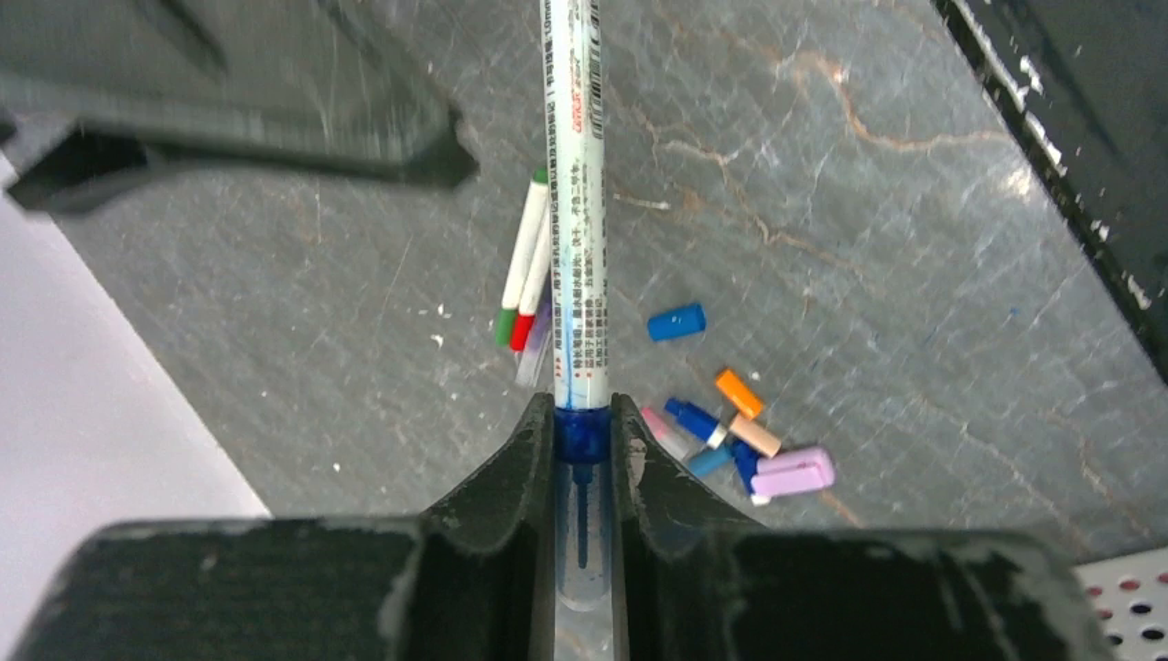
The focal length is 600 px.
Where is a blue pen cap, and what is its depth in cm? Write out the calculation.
Position in the image: (679, 322)
Edge pixels: (648, 331), (703, 316)
Span in pixels = sqrt((703 - 648)^2 + (331 - 316)^2) = 57 px
True span: about 3.4 cm
Depth = focal length * true span / span in pixels = 600 * 3.4 / 57 = 35.8 cm
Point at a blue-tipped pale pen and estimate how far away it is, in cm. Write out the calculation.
Position in the image: (573, 110)
Edge pixels: (555, 305), (607, 303)
Span in pixels = sqrt((607 - 555)^2 + (305 - 303)^2) = 52 px
True span: about 1.0 cm
Depth = focal length * true span / span in pixels = 600 * 1.0 / 52 = 11.5 cm
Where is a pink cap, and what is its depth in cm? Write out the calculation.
Position in the image: (796, 471)
Edge pixels: (751, 481), (832, 464)
Span in pixels = sqrt((832 - 751)^2 + (481 - 464)^2) = 83 px
True span: about 4.6 cm
Depth = focal length * true span / span in pixels = 600 * 4.6 / 83 = 33.3 cm
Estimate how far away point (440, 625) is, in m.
0.044
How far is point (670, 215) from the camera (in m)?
0.332
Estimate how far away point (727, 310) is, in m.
0.337
